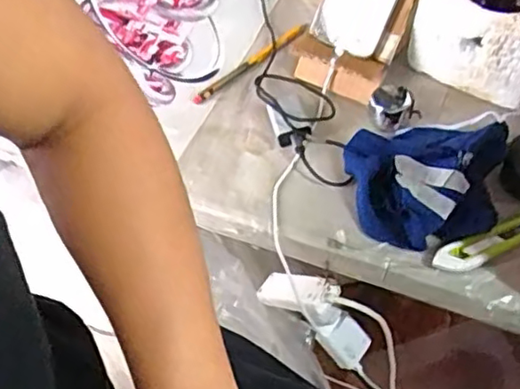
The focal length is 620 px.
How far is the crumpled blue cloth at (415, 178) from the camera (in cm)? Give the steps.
Edge pixels: (343, 155), (505, 155)
Actual size ~ 16.1 cm
Apparent size = 505 - 343 = 162 px
Depth = focal length * actual size / apparent size = 620 * 16.1 / 162 = 61.6 cm
